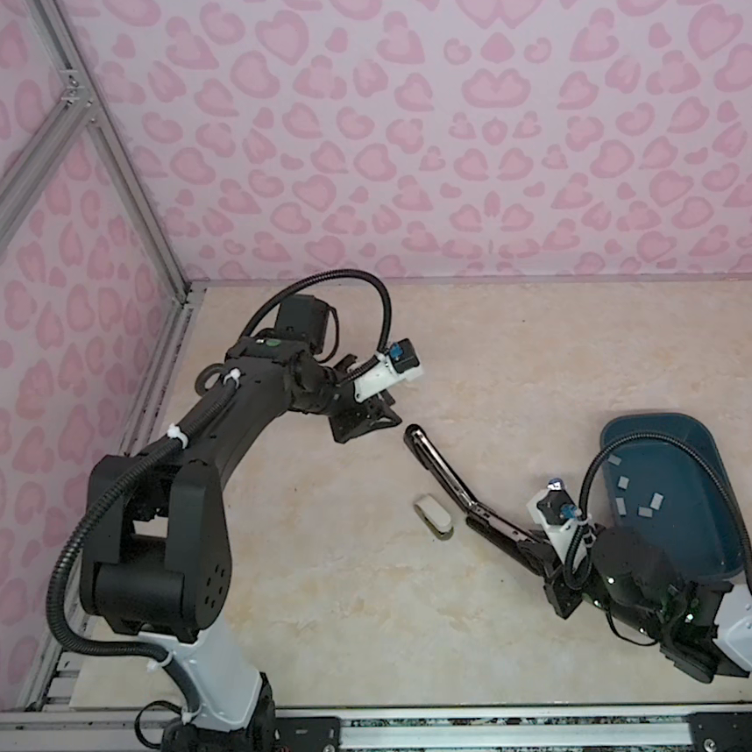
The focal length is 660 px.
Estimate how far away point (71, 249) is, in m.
0.957
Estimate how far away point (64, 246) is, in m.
0.943
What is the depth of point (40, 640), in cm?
88.1
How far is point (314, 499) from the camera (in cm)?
96.2
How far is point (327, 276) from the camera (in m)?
0.702
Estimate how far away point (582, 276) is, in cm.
126.7
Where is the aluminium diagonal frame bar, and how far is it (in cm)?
(27, 171), 81.5 cm
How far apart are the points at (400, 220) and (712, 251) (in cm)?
58.2
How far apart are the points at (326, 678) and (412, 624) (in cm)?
12.1
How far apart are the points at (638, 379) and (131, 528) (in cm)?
80.2
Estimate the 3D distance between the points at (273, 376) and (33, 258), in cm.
47.3
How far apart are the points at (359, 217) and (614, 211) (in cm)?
45.1
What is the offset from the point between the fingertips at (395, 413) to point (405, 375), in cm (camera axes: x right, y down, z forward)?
2.1, -5.7, -9.3
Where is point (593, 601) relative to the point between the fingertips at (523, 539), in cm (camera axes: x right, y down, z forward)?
6.6, 3.4, -11.5
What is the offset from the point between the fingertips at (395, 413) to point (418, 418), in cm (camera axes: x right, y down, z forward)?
2.3, 2.4, 14.1
